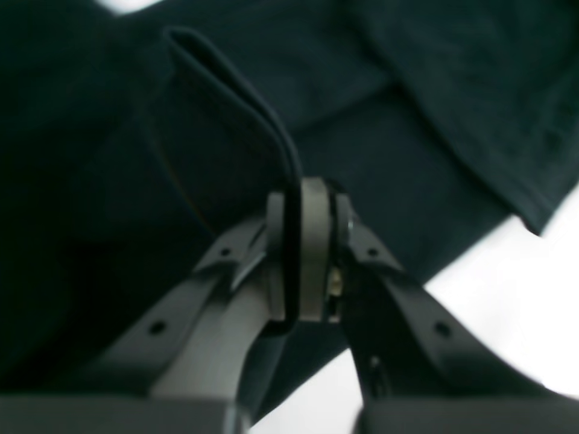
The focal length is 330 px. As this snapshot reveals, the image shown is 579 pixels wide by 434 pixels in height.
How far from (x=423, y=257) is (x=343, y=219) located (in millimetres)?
121

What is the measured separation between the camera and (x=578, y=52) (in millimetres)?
202

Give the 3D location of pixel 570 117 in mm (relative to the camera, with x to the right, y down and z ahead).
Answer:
(184, -65, 204)

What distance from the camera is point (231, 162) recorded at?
142 millimetres

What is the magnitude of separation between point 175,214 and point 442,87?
159 mm

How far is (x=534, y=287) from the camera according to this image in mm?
216

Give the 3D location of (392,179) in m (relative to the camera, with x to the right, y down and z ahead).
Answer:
(0.059, -0.021, 0.184)

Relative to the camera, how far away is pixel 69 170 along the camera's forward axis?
0.456 ft

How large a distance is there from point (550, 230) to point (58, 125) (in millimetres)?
285

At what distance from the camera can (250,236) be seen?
0.314ft

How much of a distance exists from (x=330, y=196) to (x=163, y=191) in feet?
0.249

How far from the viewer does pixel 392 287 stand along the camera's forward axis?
71 mm

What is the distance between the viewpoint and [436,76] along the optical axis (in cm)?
18.0

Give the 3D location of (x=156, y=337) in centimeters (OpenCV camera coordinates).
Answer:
(-2.4, 2.2, 6.1)

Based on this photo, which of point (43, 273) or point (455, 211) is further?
point (455, 211)

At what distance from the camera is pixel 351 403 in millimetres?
195

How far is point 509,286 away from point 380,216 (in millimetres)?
110

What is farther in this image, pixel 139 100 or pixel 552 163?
pixel 552 163

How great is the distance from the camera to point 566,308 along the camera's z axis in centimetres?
22.4

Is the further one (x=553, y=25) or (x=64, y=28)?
(x=553, y=25)

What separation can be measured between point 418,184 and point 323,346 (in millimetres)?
108
